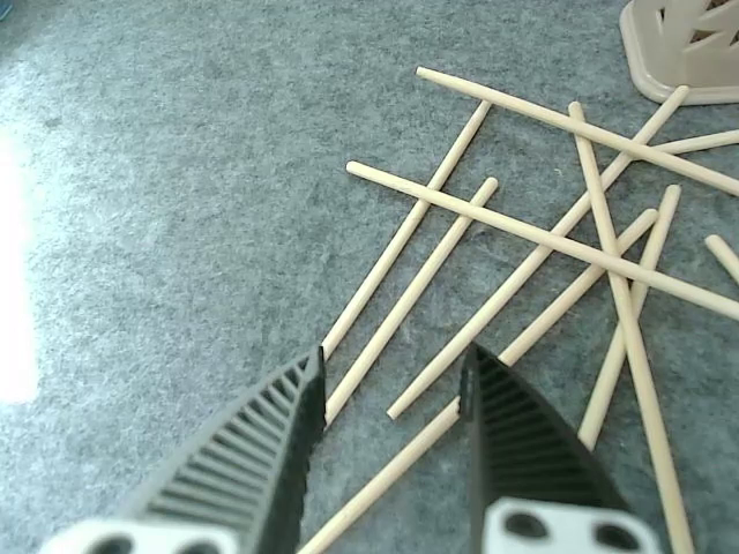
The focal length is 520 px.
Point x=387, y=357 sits 0.201 meters from the camera.
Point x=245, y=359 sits 0.209 meters from the camera.
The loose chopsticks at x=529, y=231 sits 0.211 meters from the camera.
